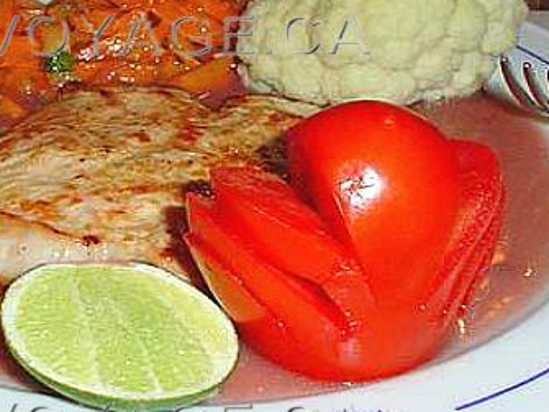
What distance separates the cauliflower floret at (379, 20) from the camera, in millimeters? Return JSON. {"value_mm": 464}
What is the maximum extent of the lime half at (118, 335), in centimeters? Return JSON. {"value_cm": 4.6}
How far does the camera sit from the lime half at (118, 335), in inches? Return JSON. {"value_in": 14.1}
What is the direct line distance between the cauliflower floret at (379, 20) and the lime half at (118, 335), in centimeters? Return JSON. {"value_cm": 14.5}
